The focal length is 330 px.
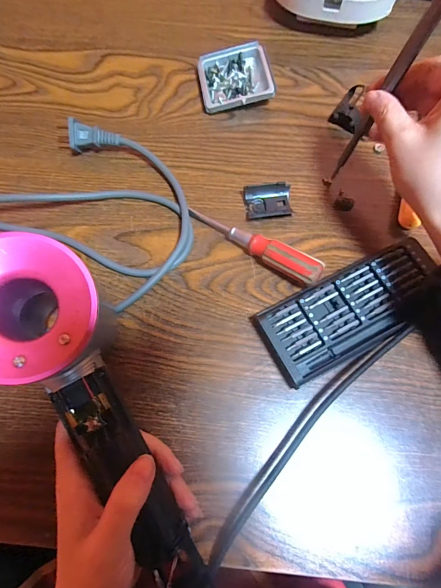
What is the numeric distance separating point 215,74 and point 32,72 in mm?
192

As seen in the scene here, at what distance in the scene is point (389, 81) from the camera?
24.3 centimetres

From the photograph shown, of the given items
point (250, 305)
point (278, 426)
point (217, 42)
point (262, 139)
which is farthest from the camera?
point (217, 42)

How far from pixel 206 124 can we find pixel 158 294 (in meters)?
0.19

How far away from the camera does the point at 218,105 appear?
0.34 metres

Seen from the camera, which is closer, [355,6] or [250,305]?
[250,305]

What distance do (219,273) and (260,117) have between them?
176mm

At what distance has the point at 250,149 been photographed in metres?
0.33

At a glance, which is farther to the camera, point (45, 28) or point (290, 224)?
point (45, 28)

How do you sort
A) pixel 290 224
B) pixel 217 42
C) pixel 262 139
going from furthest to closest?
pixel 217 42, pixel 262 139, pixel 290 224

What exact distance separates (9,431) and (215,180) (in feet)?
0.90

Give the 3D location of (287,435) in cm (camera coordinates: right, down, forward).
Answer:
(5.1, 10.9, 24.1)

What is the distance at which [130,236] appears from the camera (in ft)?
0.97

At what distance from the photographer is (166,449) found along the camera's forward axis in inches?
8.22

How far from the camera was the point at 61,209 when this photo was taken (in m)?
0.31

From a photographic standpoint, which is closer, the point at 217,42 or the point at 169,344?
the point at 169,344

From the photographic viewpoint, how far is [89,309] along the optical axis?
17.1cm

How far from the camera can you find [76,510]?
0.17m

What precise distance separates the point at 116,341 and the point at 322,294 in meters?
0.17

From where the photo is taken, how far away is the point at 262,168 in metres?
0.33

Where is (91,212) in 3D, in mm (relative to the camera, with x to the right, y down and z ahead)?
(-118, -73, 304)

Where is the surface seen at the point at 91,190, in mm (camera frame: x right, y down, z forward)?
(-122, -96, 314)

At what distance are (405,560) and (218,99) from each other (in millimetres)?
419
